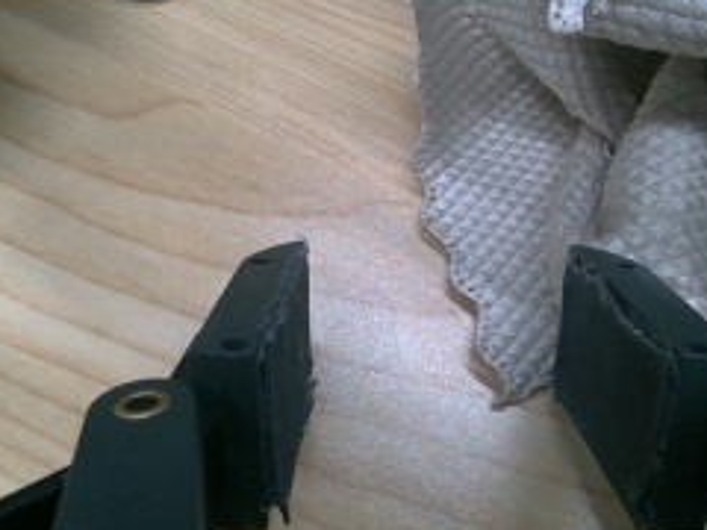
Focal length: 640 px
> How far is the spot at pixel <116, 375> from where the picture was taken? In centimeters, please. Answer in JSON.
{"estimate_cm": 11.0}
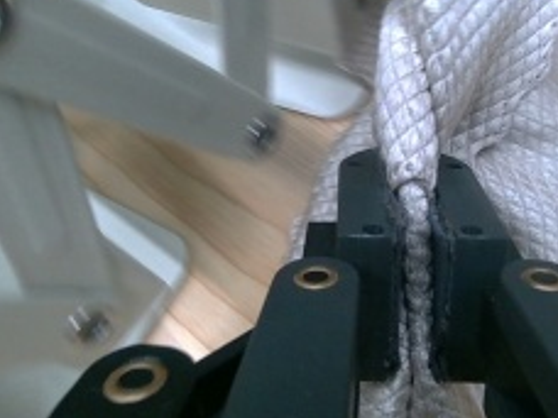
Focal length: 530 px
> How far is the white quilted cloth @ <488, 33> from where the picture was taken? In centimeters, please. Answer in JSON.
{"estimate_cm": 9.1}
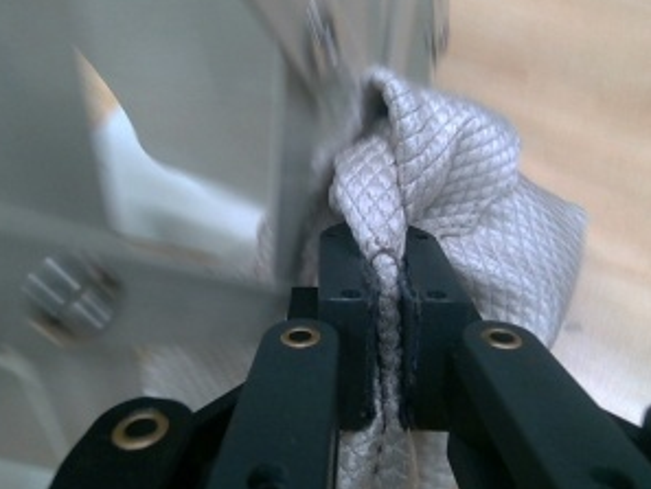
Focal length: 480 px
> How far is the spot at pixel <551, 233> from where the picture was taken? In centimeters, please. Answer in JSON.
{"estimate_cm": 11.8}
